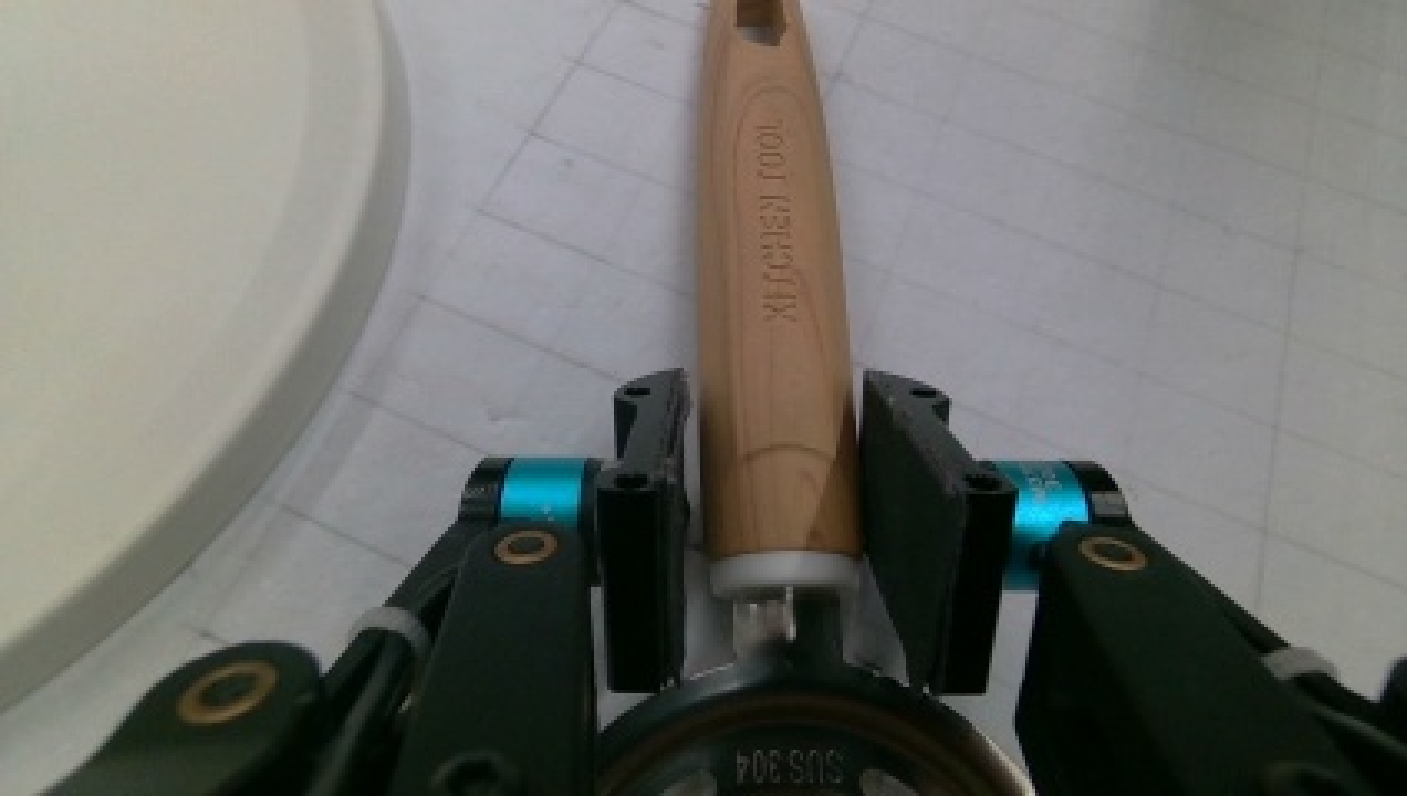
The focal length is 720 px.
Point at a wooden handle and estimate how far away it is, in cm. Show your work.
Pixel: (774, 333)
Edges: (697, 280), (840, 277)
Span in pixels = sqrt((840 - 697)^2 + (280 - 277)^2) = 143 px
Physical span ≈ 1.9 cm
Depth = focal length * physical span / span in pixels = 720 * 1.9 / 143 = 9.6 cm
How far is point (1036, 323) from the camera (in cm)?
12.8
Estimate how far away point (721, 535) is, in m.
0.085
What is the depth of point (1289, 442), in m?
0.123
